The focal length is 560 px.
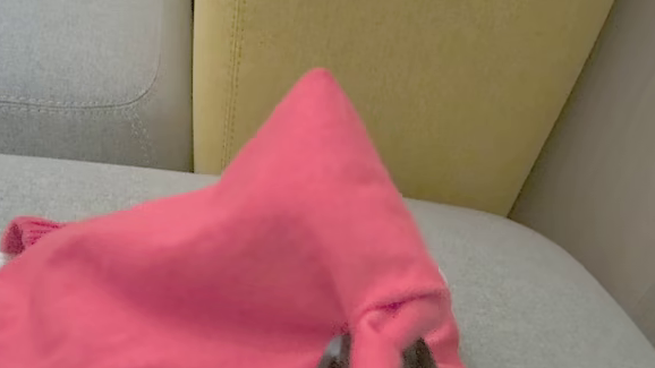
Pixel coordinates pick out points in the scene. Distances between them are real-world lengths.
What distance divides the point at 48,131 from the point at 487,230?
0.347m

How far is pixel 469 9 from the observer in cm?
40.4

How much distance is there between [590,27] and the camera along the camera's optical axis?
42.7cm

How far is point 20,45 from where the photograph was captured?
1.607 feet

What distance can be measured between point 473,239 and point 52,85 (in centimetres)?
35.1

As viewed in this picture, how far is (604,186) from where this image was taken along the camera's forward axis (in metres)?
0.423

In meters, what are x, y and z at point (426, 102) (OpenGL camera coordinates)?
(0.077, 0.062, -0.439)

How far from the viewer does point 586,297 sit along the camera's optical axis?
0.352 meters

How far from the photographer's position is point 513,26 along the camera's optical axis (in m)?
0.415

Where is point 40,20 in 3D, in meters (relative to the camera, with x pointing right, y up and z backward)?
(-0.252, 0.142, -0.530)

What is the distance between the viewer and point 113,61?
0.525 m

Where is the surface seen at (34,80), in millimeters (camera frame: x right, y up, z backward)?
(-229, 80, -468)

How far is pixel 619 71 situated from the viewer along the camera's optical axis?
0.417 metres

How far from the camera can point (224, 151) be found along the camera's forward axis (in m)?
0.470

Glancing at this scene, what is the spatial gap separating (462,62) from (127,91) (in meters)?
0.282
